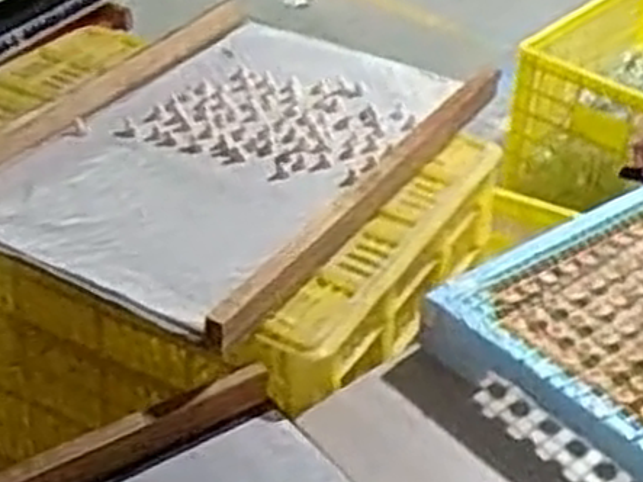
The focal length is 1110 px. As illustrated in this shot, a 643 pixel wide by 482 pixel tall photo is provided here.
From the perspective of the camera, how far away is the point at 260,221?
1096 mm

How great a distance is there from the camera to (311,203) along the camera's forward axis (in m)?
1.12

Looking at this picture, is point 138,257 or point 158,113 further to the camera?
point 158,113

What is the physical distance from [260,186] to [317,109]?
0.548ft

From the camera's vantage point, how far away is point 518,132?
230.8 cm

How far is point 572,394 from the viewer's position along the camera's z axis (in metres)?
0.95

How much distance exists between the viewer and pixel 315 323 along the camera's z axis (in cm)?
102.4

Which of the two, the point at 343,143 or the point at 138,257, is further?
the point at 343,143

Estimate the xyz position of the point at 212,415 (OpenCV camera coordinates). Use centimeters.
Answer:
(-9.5, 15.2, 96.9)

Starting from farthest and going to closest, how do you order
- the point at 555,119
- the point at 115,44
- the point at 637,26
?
the point at 637,26 > the point at 555,119 > the point at 115,44

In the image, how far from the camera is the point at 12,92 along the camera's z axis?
51.10 inches

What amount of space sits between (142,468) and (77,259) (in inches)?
8.67

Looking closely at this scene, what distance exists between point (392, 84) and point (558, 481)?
0.55 metres

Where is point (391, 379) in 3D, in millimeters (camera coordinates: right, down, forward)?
(66, 132, 1055)

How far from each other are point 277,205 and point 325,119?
18.6cm

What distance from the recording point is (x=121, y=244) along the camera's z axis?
106.2 cm

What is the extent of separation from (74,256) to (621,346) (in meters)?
0.52

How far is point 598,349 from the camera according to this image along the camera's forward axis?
1.03 metres

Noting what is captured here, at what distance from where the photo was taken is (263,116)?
1.27m

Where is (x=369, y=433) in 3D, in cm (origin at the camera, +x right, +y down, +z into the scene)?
(4.3, 17.4, 100.6)

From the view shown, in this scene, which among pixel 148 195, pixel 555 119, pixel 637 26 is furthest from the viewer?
pixel 637 26

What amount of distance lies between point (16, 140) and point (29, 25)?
0.52 meters

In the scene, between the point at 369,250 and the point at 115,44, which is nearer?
the point at 369,250
